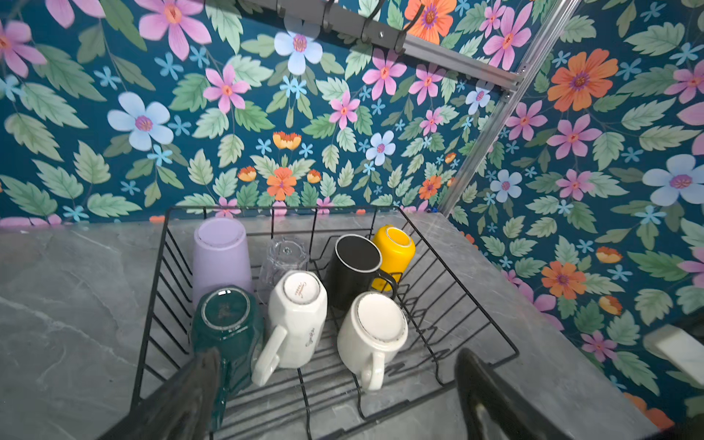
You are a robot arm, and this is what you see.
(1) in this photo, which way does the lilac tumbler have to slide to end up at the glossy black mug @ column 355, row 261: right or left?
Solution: Right
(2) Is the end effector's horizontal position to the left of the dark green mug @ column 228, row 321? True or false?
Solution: False
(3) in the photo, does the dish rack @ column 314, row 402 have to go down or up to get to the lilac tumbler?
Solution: Up
